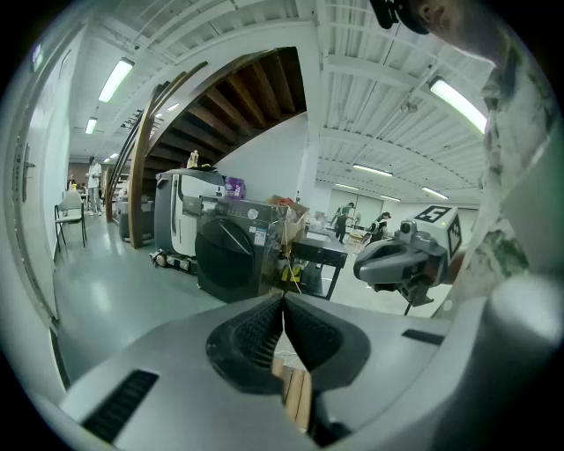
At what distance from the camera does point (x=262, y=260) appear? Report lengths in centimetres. 85 centimetres
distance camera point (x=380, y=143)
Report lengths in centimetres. 226 centimetres
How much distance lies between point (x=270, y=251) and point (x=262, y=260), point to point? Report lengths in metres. 0.17 metres
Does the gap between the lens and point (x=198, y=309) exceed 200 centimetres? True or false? false
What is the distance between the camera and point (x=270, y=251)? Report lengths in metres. 1.01 metres
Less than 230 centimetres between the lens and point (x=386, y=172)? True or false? false
